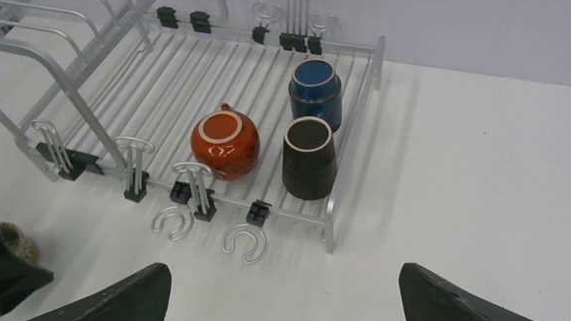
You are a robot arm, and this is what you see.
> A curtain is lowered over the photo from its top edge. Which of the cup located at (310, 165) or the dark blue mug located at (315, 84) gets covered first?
the dark blue mug
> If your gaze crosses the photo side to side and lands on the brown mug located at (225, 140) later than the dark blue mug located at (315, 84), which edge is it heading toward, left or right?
left
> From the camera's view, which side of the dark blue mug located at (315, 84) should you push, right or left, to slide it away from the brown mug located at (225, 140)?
left
